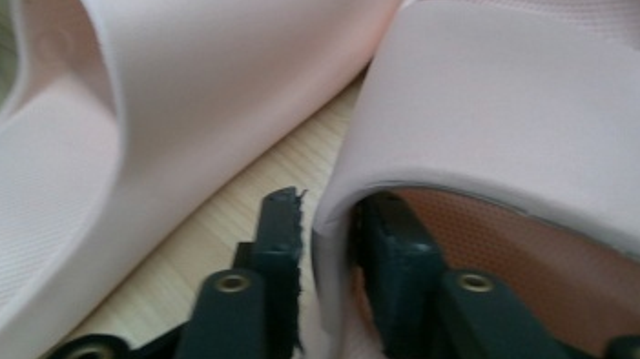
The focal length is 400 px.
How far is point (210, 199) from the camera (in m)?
0.17
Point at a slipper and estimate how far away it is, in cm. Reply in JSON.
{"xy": [174, 73], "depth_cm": 11.9}
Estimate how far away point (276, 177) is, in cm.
16.3
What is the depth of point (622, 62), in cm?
9.8
